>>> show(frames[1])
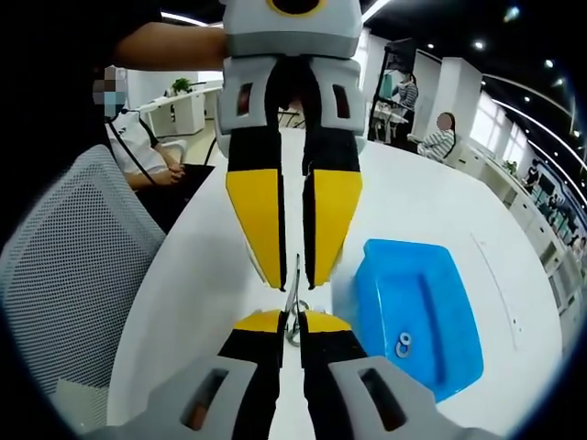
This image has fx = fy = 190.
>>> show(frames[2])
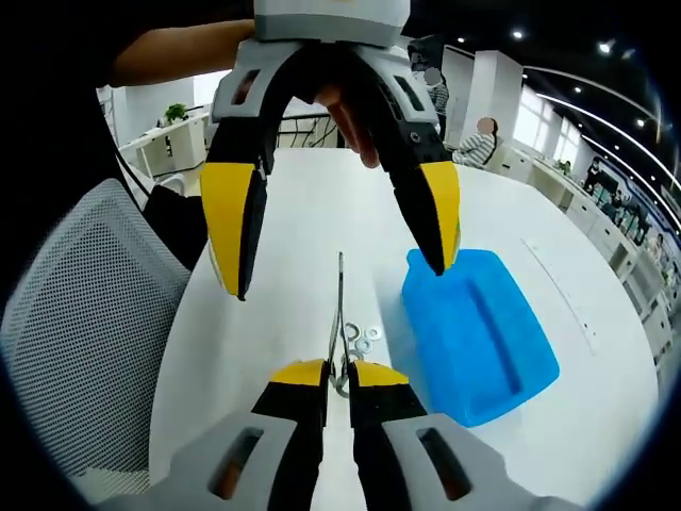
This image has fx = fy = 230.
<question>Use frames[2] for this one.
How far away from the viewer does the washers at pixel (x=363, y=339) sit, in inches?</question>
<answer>7.7</answer>
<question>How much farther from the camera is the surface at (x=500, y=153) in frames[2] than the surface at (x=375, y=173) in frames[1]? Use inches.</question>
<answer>99.1</answer>
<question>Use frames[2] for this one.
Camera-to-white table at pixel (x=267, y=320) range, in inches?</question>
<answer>7.9</answer>
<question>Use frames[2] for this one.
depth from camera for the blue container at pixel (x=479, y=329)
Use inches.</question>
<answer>8.0</answer>
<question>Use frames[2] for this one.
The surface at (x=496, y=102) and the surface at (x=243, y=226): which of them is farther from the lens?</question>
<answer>surface at (x=496, y=102)</answer>
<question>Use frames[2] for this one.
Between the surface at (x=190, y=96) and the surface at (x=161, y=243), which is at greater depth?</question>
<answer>surface at (x=190, y=96)</answer>
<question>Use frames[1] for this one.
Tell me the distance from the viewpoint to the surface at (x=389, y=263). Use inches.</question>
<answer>7.8</answer>
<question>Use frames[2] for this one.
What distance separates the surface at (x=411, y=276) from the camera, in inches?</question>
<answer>8.2</answer>
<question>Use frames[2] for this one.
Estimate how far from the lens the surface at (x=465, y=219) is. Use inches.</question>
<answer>15.0</answer>
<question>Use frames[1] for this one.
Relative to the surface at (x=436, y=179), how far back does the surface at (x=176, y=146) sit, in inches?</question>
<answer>14.2</answer>
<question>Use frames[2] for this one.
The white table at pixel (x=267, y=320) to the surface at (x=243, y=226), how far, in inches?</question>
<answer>5.9</answer>
